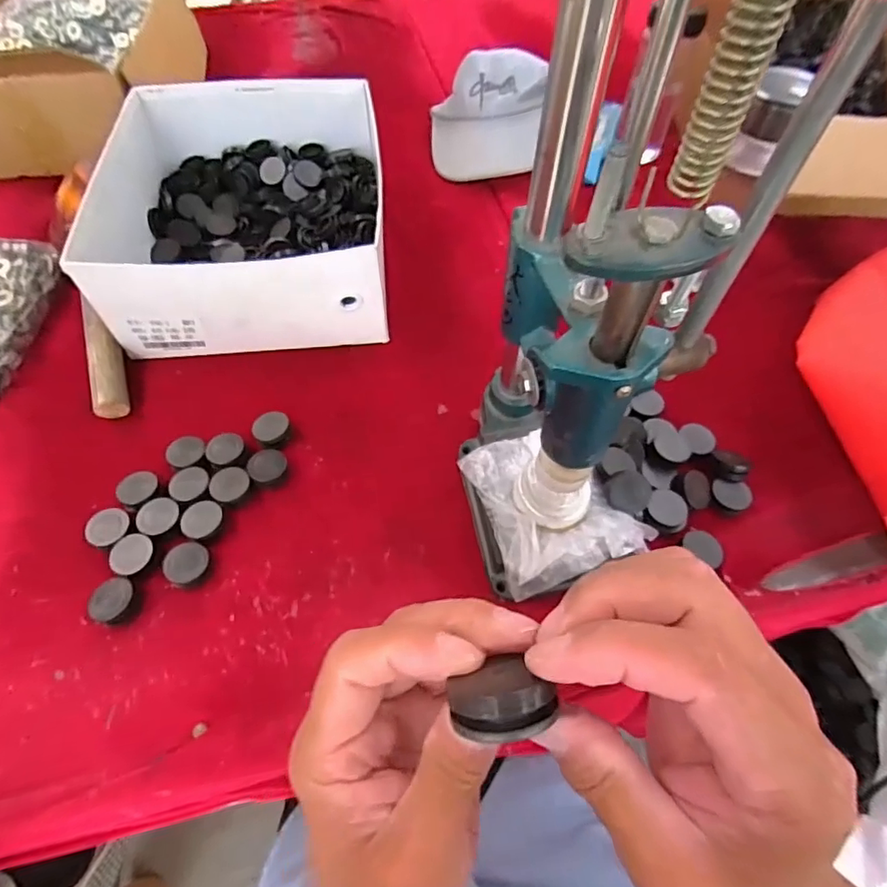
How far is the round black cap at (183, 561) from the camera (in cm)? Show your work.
Edge pixels: (162, 564), (210, 564)
True size ≈ 3.8 cm
Size in the image = 210 − 162 = 48 px
Focal length ≈ 530 px
Distance from the camera = focal length × true size ÷ size in the image = 530 × 3.8 ÷ 48 = 42.0 cm
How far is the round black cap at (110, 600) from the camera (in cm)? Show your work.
Edge pixels: (110, 577), (110, 625)
True size ≈ 3.6 cm
Size in the image = 625 − 577 = 48 px
Distance from the camera = focal length × true size ÷ size in the image = 530 × 3.6 ÷ 48 = 39.8 cm
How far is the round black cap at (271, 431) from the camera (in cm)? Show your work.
Edge pixels: (250, 429), (292, 429)
True size ≈ 3.8 cm
Size in the image = 292 − 250 = 42 px
Distance from the camera = focal length × true size ÷ size in the image = 530 × 3.8 ÷ 42 = 48.0 cm
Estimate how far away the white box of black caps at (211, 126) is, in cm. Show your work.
Edge pixels: (60, 255), (384, 255)
True size ≈ 35.1 cm
Size in the image = 384 − 60 = 324 px
Distance from the camera = focal length × true size ÷ size in the image = 530 × 35.1 ÷ 324 = 57.4 cm
